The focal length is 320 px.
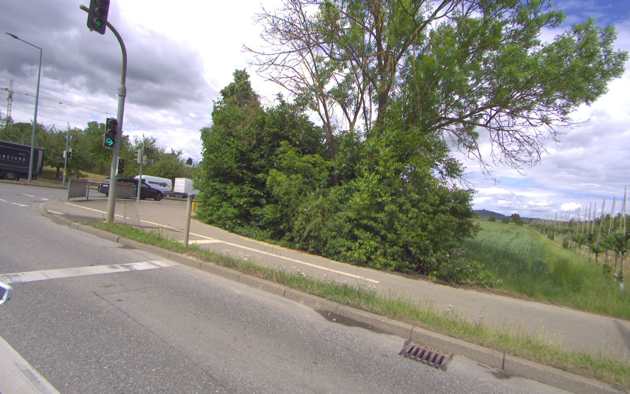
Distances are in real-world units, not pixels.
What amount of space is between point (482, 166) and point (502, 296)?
12.0ft

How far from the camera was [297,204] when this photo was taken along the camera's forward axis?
454 inches

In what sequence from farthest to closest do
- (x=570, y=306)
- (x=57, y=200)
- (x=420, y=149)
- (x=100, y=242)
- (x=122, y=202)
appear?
(x=122, y=202)
(x=57, y=200)
(x=420, y=149)
(x=570, y=306)
(x=100, y=242)

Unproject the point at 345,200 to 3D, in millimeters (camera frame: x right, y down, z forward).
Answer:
(1078, -200, 12251)

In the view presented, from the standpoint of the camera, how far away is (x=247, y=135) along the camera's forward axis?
15.1 meters

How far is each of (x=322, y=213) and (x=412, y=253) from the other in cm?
324

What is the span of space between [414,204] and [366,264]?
8.03 feet

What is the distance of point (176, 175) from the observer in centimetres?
4723

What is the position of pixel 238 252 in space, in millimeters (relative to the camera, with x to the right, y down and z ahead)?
(-2191, 1270, 9119)

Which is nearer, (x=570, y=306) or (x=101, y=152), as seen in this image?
(x=570, y=306)

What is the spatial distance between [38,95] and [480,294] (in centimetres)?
3296

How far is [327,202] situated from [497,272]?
21.6 feet

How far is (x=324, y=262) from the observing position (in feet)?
31.7

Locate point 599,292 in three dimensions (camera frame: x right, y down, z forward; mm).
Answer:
(9792, 2865, 11180)

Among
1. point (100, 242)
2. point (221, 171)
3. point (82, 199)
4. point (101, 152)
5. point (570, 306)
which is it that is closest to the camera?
point (100, 242)

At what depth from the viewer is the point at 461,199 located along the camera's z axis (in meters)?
10.5

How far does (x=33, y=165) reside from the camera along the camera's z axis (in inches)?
1011

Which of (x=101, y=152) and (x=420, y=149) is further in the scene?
(x=101, y=152)

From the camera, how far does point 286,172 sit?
12673mm

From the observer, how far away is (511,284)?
394 inches

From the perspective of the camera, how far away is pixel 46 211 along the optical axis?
446 inches

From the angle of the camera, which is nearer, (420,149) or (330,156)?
(420,149)

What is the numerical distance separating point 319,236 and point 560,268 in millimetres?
11583
